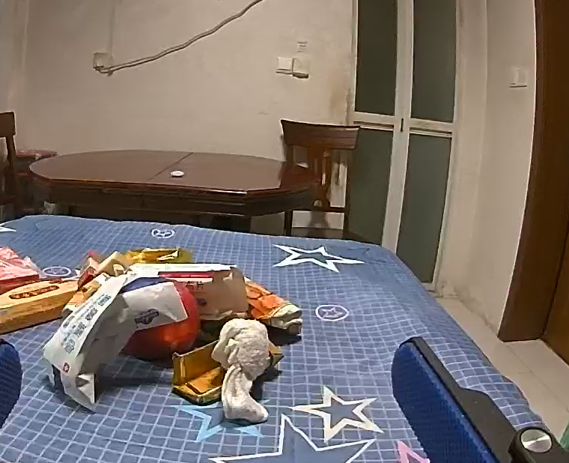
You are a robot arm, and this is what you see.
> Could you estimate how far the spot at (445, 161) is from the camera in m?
2.76 m
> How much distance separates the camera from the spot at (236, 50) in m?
2.44 m
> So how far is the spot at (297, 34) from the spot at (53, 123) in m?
1.53 m
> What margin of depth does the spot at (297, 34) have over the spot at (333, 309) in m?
1.91 m
